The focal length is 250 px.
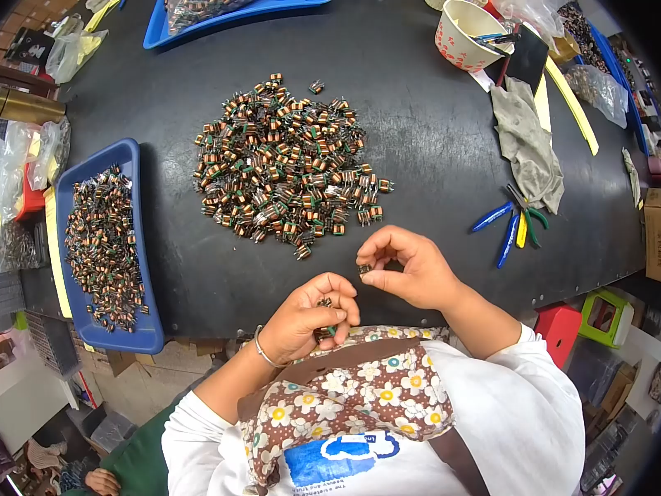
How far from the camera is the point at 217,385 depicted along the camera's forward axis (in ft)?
0.83

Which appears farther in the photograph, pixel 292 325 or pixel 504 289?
pixel 504 289

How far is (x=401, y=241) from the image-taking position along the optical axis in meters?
0.25

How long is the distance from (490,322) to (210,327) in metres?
0.38

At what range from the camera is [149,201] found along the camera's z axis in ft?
1.00

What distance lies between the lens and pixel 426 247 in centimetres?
24.2

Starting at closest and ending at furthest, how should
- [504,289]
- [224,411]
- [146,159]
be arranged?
1. [224,411]
2. [146,159]
3. [504,289]

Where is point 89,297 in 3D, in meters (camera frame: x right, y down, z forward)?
(-0.441, 0.087, 0.300)

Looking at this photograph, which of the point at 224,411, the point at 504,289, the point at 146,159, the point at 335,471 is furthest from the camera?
the point at 504,289

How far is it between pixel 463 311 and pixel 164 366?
145.3 cm

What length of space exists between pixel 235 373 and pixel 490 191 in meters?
0.43

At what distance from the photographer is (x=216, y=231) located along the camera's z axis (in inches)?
12.38

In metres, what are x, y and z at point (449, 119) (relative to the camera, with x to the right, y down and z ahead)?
(0.177, -0.187, 0.306)

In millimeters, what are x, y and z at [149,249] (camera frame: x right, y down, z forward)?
(-273, -1, 313)

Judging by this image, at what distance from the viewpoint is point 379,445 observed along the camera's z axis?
6.01 inches

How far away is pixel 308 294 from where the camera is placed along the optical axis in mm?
284

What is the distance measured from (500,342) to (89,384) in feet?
7.42

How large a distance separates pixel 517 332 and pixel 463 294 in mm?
120

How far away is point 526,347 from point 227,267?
41.7 centimetres

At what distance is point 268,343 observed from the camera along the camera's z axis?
10.33 inches

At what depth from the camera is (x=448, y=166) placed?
1.028 feet

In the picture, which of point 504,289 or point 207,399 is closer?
point 207,399

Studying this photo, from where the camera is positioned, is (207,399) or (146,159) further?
(146,159)
